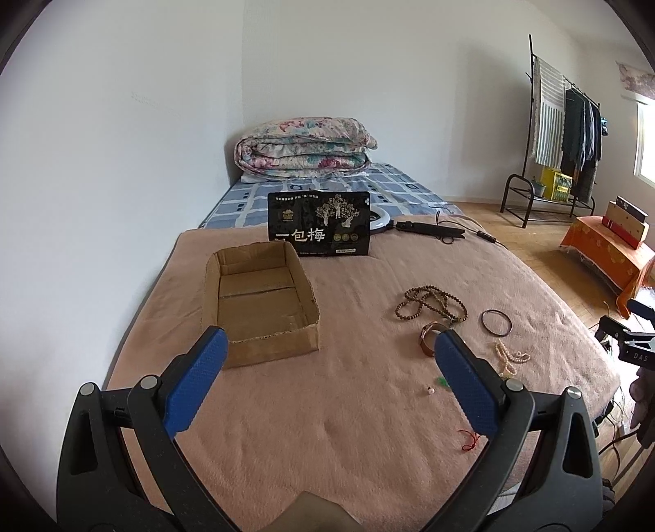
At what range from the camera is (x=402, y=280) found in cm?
51.6

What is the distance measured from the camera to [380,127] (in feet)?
5.322

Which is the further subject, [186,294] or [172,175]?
[172,175]

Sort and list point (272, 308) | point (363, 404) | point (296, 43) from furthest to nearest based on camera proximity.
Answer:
point (296, 43)
point (272, 308)
point (363, 404)

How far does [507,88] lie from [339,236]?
2327 millimetres

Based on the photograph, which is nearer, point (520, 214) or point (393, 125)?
point (393, 125)

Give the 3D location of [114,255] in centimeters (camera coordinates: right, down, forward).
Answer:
(-41.1, -0.6, 35.6)

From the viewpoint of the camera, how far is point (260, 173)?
1215 millimetres

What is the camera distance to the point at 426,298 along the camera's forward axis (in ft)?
1.524

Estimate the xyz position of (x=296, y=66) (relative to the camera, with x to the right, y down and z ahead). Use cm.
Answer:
(-21.1, -127.6, 131.8)

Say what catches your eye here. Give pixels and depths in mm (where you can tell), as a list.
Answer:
- bed (328,430): 259 mm
- cardboard box (262,340): 306 mm
- red cord (473,445)

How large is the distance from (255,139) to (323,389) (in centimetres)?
115.6

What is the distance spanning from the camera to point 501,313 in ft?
1.354

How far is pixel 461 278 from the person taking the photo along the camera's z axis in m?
0.515

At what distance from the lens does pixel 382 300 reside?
466 mm

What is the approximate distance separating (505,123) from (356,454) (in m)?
2.554

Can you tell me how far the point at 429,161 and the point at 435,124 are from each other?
0.315 metres

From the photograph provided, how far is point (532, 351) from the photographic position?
1.059 feet
